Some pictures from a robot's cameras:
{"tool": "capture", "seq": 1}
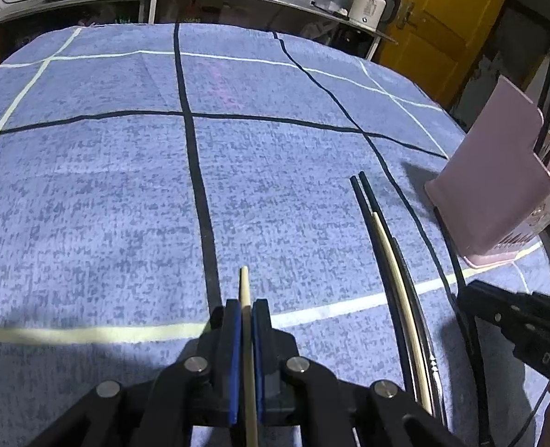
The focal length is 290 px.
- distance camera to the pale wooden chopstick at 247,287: 13 cm
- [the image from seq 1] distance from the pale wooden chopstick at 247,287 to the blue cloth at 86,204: 10 cm
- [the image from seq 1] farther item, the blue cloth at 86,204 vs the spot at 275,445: the blue cloth at 86,204
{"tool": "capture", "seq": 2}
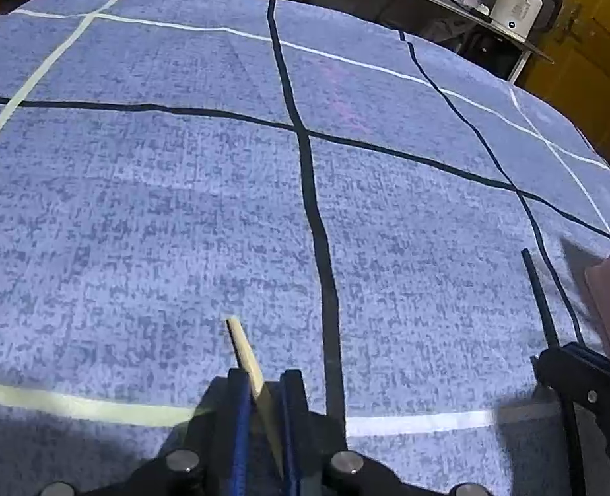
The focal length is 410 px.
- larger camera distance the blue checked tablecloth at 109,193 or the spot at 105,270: the blue checked tablecloth at 109,193
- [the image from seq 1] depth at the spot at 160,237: 13 cm
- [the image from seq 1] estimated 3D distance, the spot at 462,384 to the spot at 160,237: 20 cm
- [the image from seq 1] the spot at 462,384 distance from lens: 13 cm
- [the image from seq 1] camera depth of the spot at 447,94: 161 cm
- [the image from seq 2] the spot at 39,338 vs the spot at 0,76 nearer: the spot at 39,338
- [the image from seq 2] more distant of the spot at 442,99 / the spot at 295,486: the spot at 442,99
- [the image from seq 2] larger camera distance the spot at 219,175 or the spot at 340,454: the spot at 219,175
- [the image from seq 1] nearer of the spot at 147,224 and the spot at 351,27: the spot at 147,224
